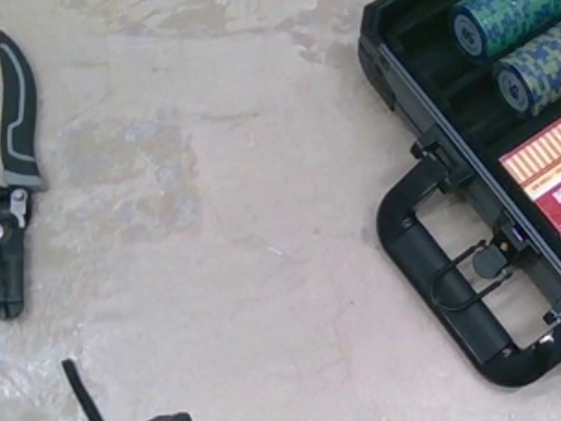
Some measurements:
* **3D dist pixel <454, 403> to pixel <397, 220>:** 110 mm
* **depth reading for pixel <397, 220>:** 459 mm
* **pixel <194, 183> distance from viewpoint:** 498 mm
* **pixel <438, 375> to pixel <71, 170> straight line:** 247 mm
